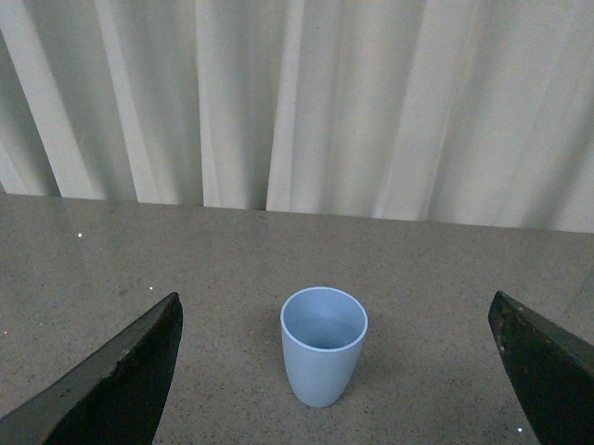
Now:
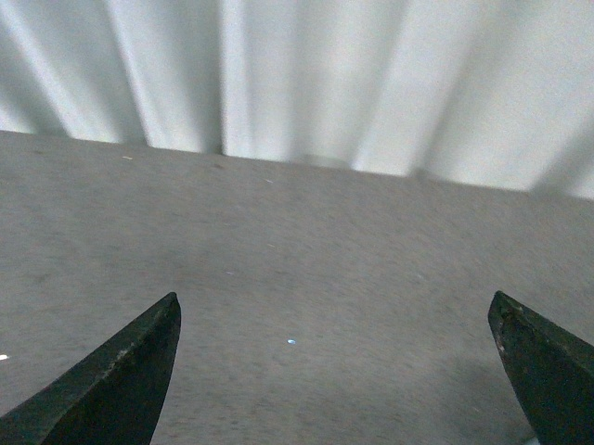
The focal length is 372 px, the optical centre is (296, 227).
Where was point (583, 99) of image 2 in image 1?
[541, 145]
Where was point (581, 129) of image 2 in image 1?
[547, 170]
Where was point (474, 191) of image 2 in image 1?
[475, 230]
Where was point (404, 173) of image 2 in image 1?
[413, 218]
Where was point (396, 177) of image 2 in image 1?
[408, 221]
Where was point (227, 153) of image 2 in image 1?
[268, 208]
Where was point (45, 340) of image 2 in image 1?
hidden
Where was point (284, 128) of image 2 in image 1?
[317, 184]
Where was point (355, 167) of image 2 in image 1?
[373, 214]
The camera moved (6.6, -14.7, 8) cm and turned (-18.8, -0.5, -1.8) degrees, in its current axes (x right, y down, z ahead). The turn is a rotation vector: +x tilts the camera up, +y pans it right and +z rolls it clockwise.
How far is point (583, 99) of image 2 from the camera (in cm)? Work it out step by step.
In image 1: (541, 145)
Lens distortion: small
Without the rotation = (541, 145) rotated by (18.8, 0.5, 1.8) degrees = (585, 10)
Parallax in y = 10 − 99 = -89 px
Pixels from centre = 10 − 227 = -217 px
Depth = (focal length × move down − pixels from centre × move ahead) / parallax = (372 × (-14.7) − (-217) × 8) / (-89) = (-5468.4 − (-1736)) / (-89) = -3732.4 / (-89) = 41.9 cm
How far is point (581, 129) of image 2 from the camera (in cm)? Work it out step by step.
In image 1: (547, 170)
Lens distortion: small
Without the rotation = (547, 170) rotated by (18.8, 0.5, 1.8) degrees = (584, 42)
Parallax in y = 42 − 129 = -87 px
Pixels from centre = 42 − 227 = -185 px
Depth = (focal length × move down − pixels from centre × move ahead) / parallax = (372 × (-14.7) − (-185) × 8) / (-87) = (-5468.4 − (-1480)) / (-87) = -3988.4 / (-87) = 45.8 cm
